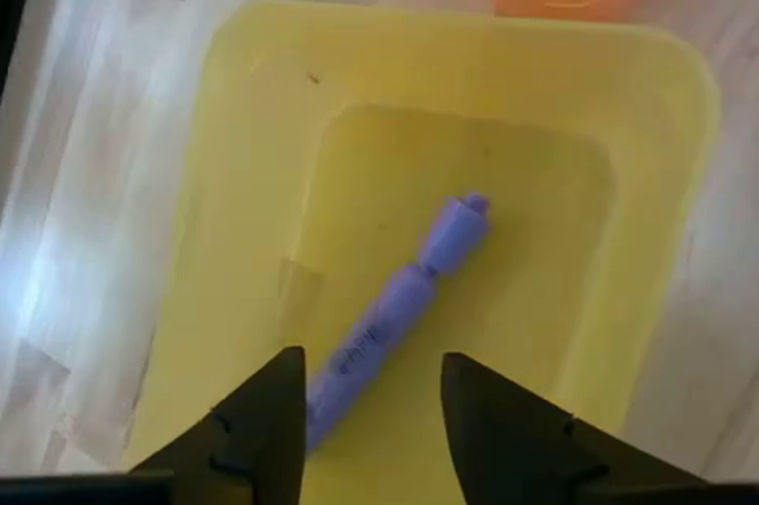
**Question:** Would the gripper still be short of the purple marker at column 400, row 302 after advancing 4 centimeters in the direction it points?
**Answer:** yes

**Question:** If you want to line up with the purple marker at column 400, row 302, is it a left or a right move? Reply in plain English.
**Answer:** Confirmed: right.

